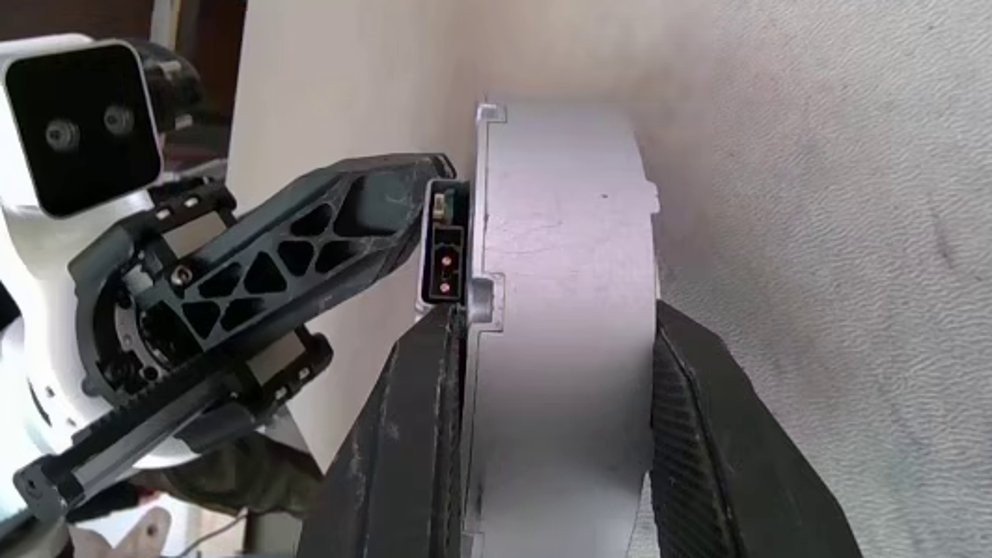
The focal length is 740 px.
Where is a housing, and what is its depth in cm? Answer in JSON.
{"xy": [556, 334], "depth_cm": 8.8}
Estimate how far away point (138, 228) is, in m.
0.16
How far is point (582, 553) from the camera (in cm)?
9.3
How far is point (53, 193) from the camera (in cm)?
16.5
